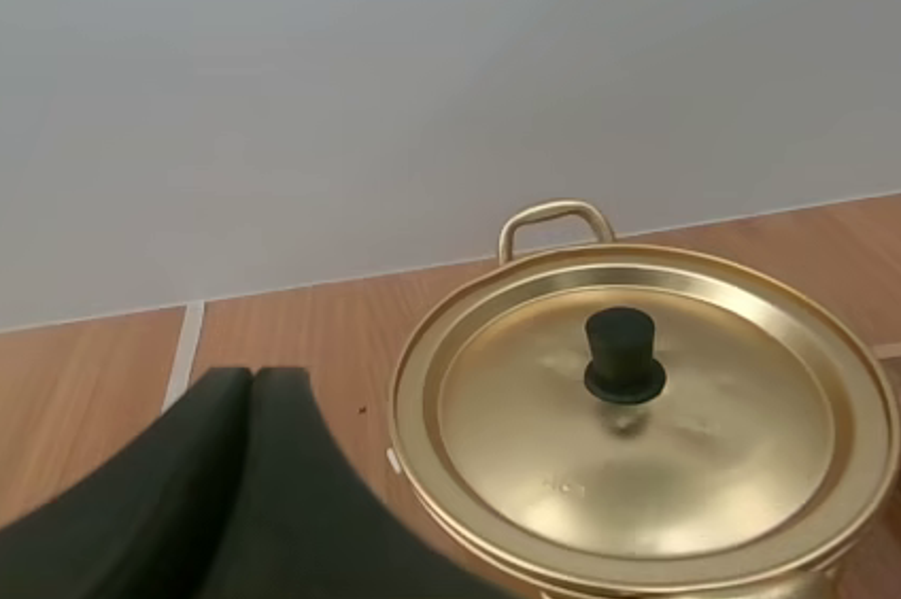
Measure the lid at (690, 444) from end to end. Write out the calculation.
Physical span: about 16.6 cm
Opposite edges: (416, 336), (870, 515)
Apparent span = sqrt((870 - 416)^2 + (515 - 336)^2) = 488 px
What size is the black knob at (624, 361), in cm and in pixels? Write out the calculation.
Physical span: about 3.2 cm
Opposite edges: (624, 309), (624, 402)
Apparent span = 402 - 309 = 93 px
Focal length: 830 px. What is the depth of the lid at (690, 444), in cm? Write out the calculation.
Distance from the camera = focal length * physical span / apparent span = 830 * 16.6 / 488 = 28.2 cm
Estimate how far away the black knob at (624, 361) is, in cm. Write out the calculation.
Distance from the camera = focal length * physical span / apparent span = 830 * 3.2 / 93 = 28.6 cm
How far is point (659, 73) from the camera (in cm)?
45.2
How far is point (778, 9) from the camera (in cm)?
43.4
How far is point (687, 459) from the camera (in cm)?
26.3
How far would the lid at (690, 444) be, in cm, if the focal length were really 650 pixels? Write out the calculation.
Distance from the camera = focal length * physical span / apparent span = 650 * 16.6 / 488 = 22.1 cm
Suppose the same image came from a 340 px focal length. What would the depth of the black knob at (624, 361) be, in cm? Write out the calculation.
Distance from the camera = focal length * physical span / apparent span = 340 * 3.2 / 93 = 11.7 cm
